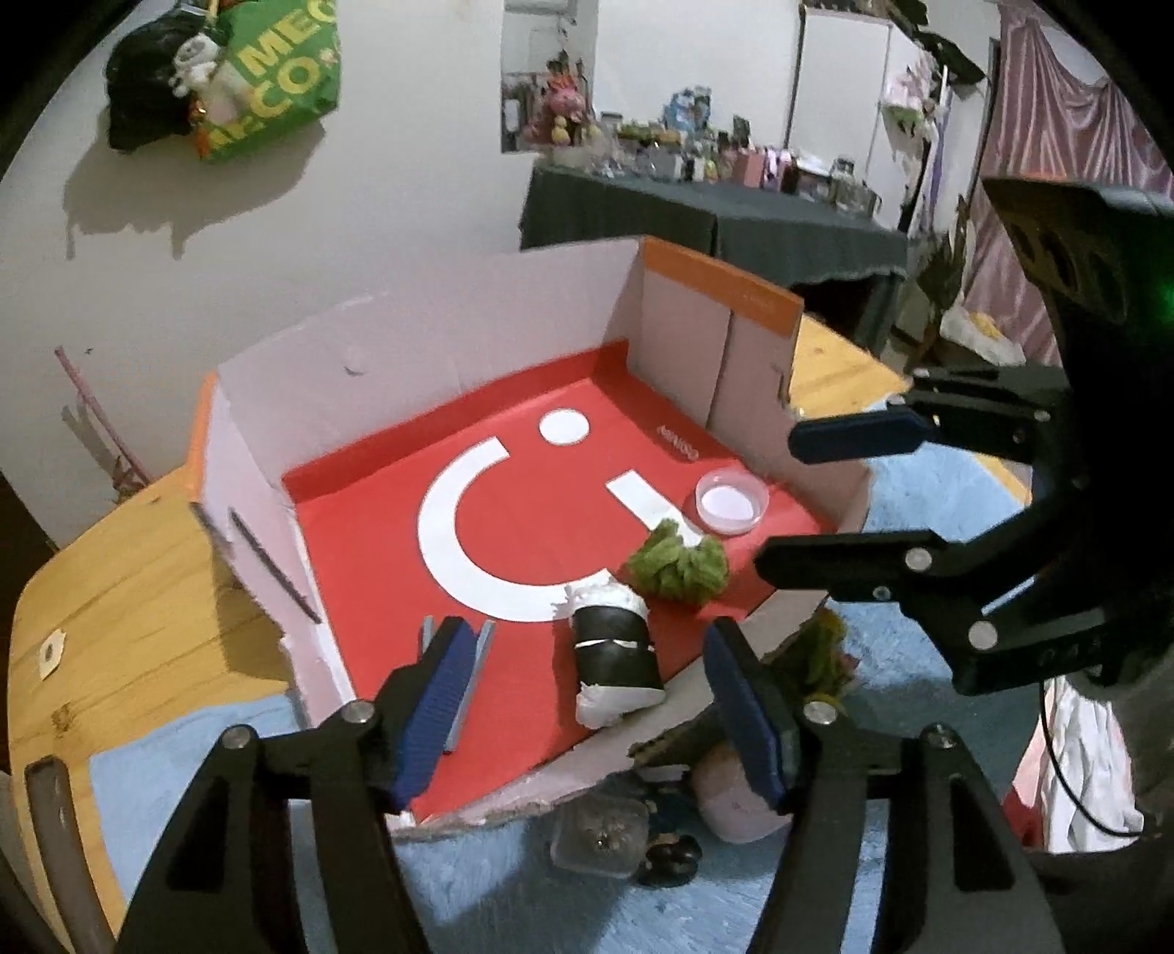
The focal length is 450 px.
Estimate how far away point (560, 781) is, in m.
0.129
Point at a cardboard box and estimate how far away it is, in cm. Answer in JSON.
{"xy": [441, 331], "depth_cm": 23.2}
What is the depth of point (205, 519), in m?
0.101
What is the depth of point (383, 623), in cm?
19.5
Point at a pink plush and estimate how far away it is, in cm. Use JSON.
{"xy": [734, 800], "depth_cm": 12.6}
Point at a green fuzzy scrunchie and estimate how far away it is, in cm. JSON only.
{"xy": [679, 562], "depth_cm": 19.2}
